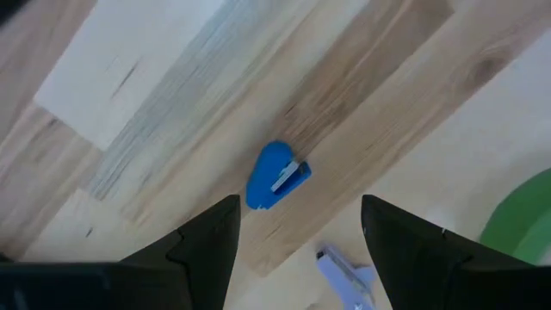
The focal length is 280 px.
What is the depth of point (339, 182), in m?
0.17
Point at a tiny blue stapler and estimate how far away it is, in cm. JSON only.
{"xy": [274, 176], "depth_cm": 15.3}
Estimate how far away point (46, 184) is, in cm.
16.5
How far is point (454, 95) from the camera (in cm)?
16.0
